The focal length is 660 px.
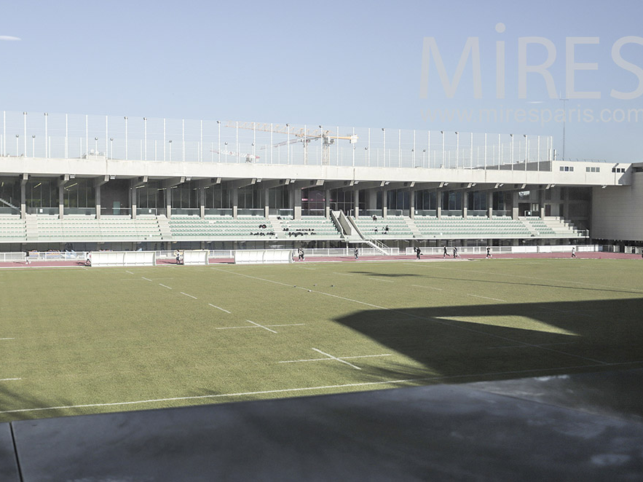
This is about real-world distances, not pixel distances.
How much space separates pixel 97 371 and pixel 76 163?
54227 mm

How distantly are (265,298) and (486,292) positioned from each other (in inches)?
416

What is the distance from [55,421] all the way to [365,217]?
75.7m

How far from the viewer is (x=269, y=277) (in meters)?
40.7

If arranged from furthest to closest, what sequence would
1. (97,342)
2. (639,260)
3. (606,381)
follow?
(639,260), (97,342), (606,381)

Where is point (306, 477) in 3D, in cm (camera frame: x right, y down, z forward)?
(-8, 117, 327)

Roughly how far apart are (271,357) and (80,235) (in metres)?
51.6

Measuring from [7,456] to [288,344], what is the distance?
13411 millimetres

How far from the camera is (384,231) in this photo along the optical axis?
76.2 m

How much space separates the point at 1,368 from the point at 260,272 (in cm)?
3089

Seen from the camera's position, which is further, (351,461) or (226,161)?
(226,161)

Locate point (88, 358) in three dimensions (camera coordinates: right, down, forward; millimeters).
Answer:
(-5249, 2649, 14791)

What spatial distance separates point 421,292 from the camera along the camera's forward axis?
31.0m

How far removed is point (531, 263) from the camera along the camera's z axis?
2226 inches

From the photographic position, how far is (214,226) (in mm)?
69325

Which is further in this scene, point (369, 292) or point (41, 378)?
point (369, 292)

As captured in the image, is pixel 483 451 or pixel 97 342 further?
pixel 97 342

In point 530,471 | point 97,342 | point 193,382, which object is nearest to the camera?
point 530,471

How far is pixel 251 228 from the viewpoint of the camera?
70724mm

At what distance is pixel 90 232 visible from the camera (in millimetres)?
62798

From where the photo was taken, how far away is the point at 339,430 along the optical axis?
13.2 feet

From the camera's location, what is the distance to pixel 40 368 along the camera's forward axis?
13.6 meters

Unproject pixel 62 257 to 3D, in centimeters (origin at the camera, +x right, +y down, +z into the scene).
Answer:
(-2182, 138, 5521)
